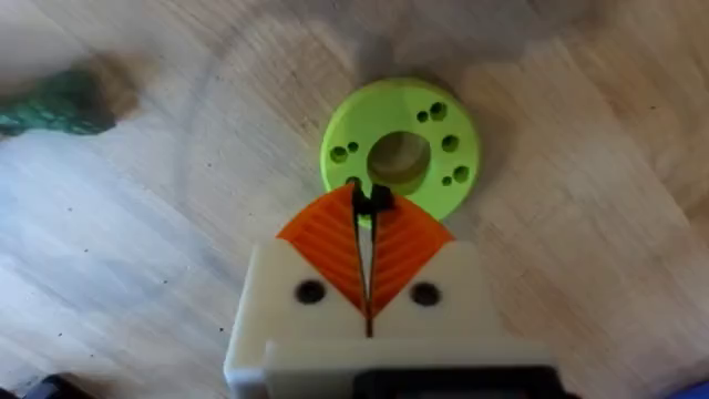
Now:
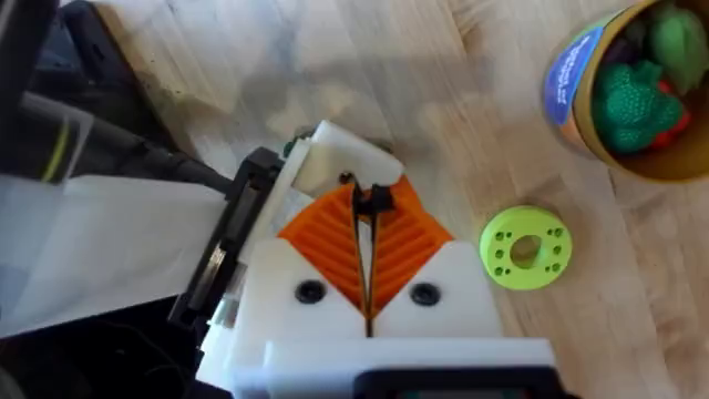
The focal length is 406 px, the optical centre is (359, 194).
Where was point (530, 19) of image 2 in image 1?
out of view
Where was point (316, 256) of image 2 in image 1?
on the gripper
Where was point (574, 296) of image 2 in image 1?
[522, 205]
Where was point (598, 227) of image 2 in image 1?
[518, 78]
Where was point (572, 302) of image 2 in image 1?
[521, 215]
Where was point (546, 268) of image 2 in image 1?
[445, 180]
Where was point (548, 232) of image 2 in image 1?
[424, 117]
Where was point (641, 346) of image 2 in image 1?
[663, 244]
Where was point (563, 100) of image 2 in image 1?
out of view
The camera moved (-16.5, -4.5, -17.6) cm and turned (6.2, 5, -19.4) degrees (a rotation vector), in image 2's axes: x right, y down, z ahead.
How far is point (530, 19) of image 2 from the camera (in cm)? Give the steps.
Same point in image 1: out of view, so can't triangulate
Depth ≈ 37.0 cm
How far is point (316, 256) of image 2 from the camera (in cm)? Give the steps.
Same point in image 1: it moves with the camera, so can't triangulate
Depth ≈ 15.6 cm
